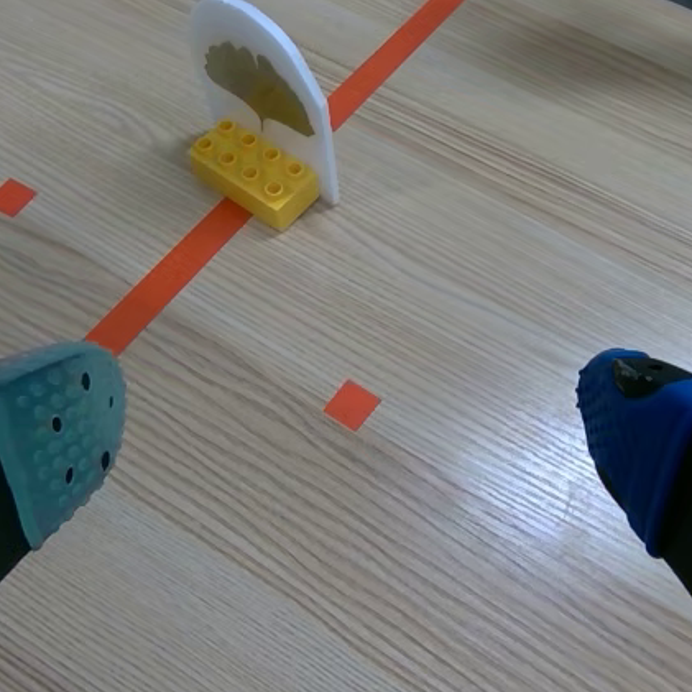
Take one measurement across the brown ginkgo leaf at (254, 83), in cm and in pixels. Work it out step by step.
True span: about 5.8 cm
Edge pixels: (215, 44), (306, 135)
Apparent span = sqrt((306 - 215)^2 + (135 - 44)^2) = 129 px
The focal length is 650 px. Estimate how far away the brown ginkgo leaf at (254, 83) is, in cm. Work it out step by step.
Depth = focal length * true span / apparent span = 650 * 5.8 / 129 = 29.2 cm
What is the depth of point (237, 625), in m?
0.255
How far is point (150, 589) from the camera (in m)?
0.259
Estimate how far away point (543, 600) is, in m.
0.269
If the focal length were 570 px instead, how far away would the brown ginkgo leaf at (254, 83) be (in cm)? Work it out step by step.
Depth = focal length * true span / apparent span = 570 * 5.8 / 129 = 25.6 cm
